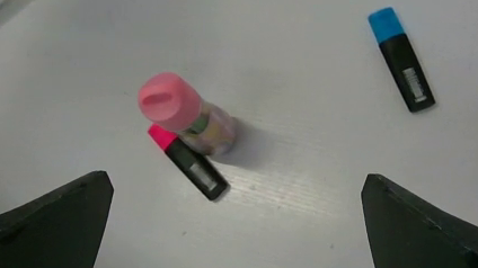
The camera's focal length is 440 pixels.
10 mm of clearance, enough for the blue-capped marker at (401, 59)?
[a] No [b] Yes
a
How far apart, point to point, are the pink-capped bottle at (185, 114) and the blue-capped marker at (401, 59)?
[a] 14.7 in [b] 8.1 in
b
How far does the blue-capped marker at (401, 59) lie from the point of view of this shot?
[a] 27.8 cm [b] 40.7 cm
b
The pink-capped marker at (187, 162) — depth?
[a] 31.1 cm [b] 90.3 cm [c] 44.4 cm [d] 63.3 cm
c
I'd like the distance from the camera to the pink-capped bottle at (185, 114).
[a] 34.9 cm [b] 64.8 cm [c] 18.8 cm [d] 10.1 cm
a
